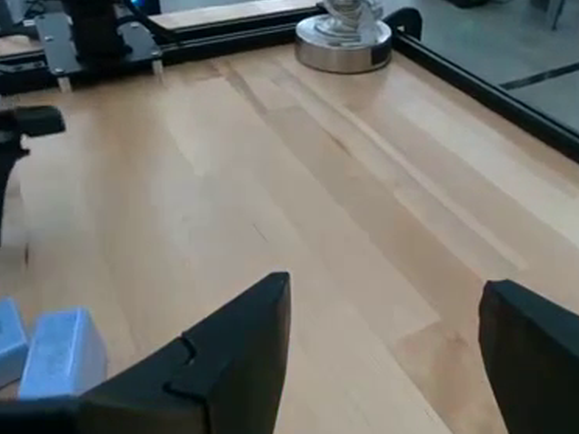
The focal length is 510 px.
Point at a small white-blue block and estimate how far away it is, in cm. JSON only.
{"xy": [69, 361], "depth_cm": 25.8}
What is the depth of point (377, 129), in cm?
53.9
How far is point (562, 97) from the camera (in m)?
2.48
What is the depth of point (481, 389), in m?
0.30
